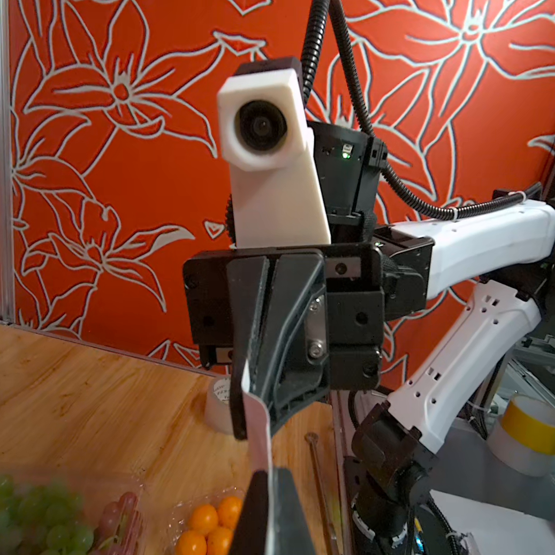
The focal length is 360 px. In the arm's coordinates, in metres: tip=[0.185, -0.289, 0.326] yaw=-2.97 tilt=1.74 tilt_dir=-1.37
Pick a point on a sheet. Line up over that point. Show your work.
Sheet: pixel (260, 429)
Going straight down, the gripper lands: below the picture
Gap right in the picture: about -0.002 m
Gap up in the picture: about 0.017 m
Picture right, in the arm's axes = (cos(yaw), sin(yaw)) = (cos(-2.97), sin(-2.97)) = (-0.985, -0.171)
Picture up, in the arm's axes = (-sin(yaw), cos(yaw)) = (0.171, -0.985)
Move = gap right * picture right + gap up * picture up = -0.002 * (-0.985, -0.171) + 0.017 * (0.171, -0.985) = (0.005, -0.016) m
Goal = tip + move = (0.185, -0.289) + (0.005, -0.016) = (0.190, -0.305) m
Distance to move = sqrt(0.005^2 + (-0.016)^2) = 0.017 m
Already lined up (within 0.02 m)? 0.017 < 0.02, so yes
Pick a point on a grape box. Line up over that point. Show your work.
Grape box: pixel (24, 534)
Going straight down, the gripper lands: below the picture
Gap right in the picture: about -0.172 m
Gap up in the picture: about 0.159 m
Picture right, in the arm's axes = (cos(yaw), sin(yaw)) = (cos(-2.97), sin(-2.97)) = (-0.985, -0.171)
Picture up, in the arm's axes = (-sin(yaw), cos(yaw)) = (0.171, -0.985)
Move = gap right * picture right + gap up * picture up = -0.172 * (-0.985, -0.171) + 0.159 * (0.171, -0.985) = (0.197, -0.127) m
Goal = tip + move = (0.185, -0.289) + (0.197, -0.127) = (0.382, -0.416) m
Distance to move = sqrt(0.197^2 + (-0.127)^2) = 0.234 m
Already lined up (within 0.02 m)? 0.234 >= 0.02, so no
